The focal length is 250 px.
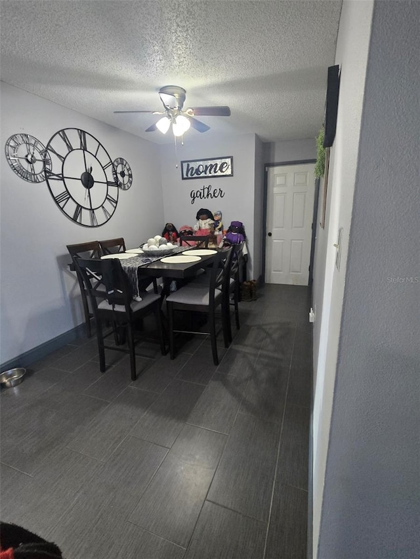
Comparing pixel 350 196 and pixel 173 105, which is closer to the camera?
pixel 350 196

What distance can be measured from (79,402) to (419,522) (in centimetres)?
188

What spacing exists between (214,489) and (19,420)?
4.45ft

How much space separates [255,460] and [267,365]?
0.86 m

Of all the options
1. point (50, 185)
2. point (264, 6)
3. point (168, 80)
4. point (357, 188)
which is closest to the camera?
point (357, 188)

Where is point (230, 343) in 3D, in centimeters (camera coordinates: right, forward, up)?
(21, 246, -64)

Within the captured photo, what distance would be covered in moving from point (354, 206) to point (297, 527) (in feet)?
4.37

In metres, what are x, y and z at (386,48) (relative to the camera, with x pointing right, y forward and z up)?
(0.29, 0.40, 0.38)

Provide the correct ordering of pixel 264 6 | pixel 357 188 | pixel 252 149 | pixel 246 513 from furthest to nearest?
pixel 252 149, pixel 264 6, pixel 246 513, pixel 357 188

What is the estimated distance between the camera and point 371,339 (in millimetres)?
519

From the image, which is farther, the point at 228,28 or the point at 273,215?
the point at 273,215

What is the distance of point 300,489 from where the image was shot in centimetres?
118

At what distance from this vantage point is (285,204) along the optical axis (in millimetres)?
4055

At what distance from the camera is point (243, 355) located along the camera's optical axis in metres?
2.26

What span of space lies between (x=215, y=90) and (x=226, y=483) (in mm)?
2895

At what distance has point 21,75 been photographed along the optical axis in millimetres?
1899

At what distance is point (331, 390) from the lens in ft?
1.98

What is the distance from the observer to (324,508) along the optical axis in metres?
0.66

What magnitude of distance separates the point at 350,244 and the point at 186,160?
3.98m

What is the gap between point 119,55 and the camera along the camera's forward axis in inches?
65.7

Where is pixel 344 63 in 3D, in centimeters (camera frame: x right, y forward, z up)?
(50, 91, 80)

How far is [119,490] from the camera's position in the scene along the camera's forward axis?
120cm

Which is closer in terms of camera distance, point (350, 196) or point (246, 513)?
point (350, 196)
